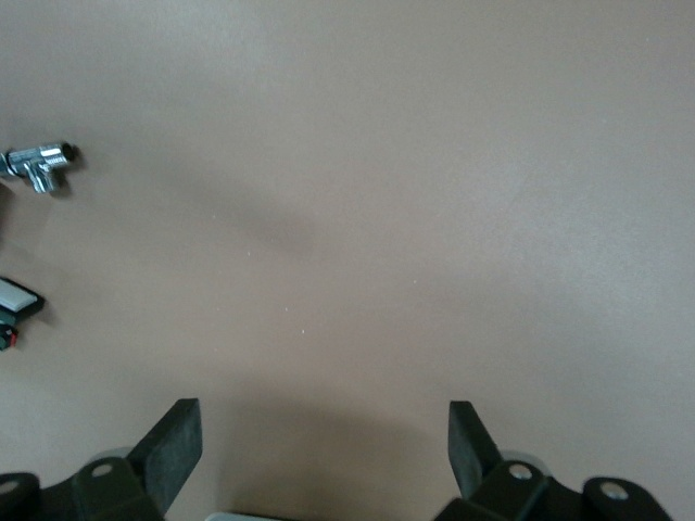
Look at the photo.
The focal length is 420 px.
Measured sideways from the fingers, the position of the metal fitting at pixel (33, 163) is 25 centimeters left.
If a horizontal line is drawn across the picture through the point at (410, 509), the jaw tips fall above it.
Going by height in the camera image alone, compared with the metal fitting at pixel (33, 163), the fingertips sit lower.
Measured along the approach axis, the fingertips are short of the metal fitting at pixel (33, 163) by 18 centimeters.
